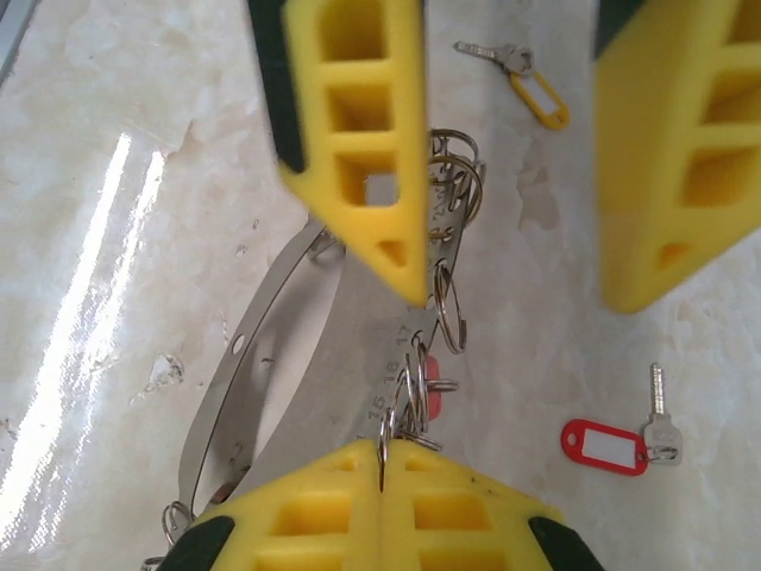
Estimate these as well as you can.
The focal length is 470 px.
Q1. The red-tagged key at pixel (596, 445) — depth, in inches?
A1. 9.4in.

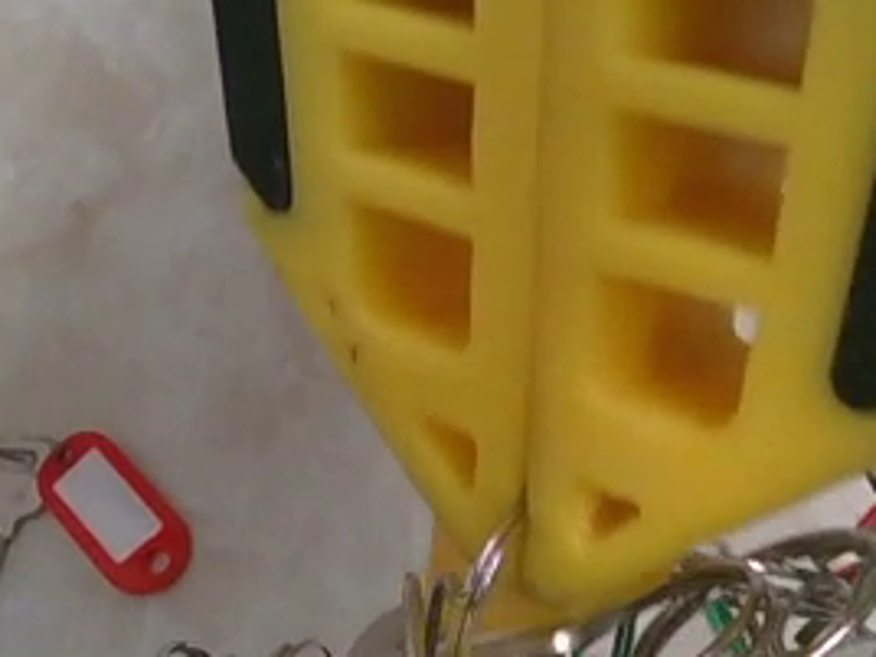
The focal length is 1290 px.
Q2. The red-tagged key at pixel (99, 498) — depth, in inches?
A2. 12.2in.

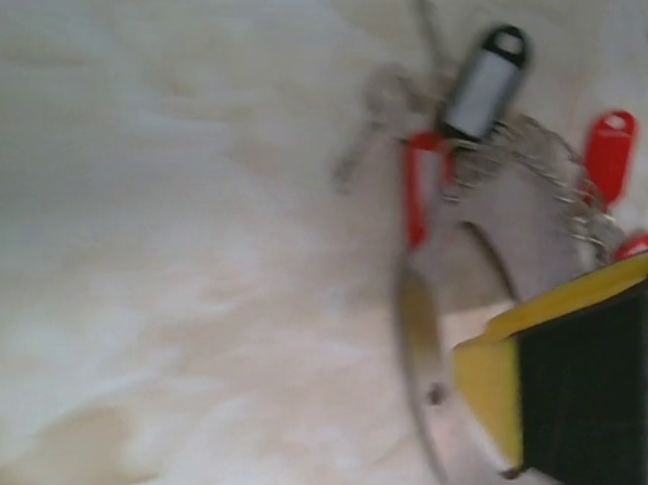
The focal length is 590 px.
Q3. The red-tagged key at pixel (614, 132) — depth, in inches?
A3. 10.9in.

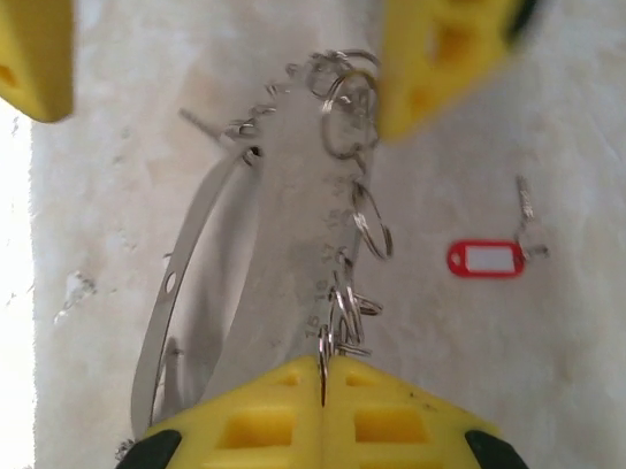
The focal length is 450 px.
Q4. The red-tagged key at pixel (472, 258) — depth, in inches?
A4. 10.3in.

